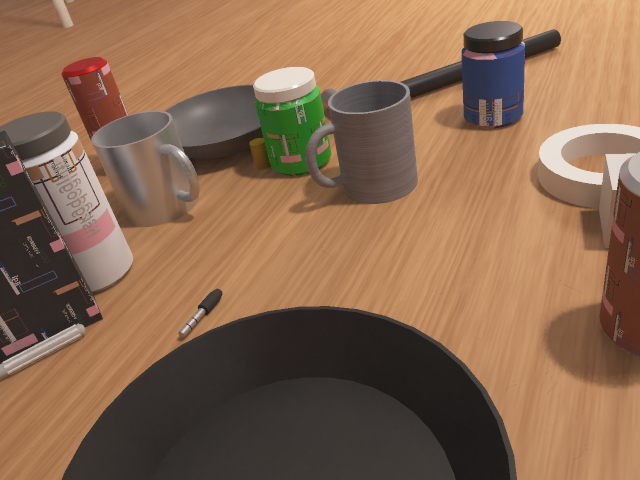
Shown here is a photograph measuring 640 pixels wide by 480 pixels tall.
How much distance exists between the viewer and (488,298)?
17.14 inches

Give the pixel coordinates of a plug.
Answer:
(202, 311)

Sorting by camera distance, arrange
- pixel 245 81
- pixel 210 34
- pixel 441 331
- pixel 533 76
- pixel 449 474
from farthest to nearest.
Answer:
pixel 210 34 > pixel 245 81 > pixel 533 76 > pixel 441 331 > pixel 449 474

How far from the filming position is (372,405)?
0.370 meters

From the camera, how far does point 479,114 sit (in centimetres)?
64.2

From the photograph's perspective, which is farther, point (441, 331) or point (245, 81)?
point (245, 81)

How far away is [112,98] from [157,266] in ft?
0.820

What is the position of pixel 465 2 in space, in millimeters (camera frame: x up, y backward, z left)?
(435, -1063, -267)

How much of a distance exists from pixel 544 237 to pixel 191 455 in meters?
0.322

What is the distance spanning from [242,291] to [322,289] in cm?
7.0

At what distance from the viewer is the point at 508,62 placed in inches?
23.70

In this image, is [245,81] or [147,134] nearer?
[147,134]

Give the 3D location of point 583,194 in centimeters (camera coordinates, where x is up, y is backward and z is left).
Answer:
(3.9, -49.9, -22.7)

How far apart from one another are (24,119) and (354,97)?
29.9 cm

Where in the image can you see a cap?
[260,154]

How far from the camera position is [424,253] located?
1.615 feet

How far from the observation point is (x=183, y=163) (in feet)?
1.840

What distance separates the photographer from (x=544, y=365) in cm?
37.7

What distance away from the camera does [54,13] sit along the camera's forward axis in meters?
1.715
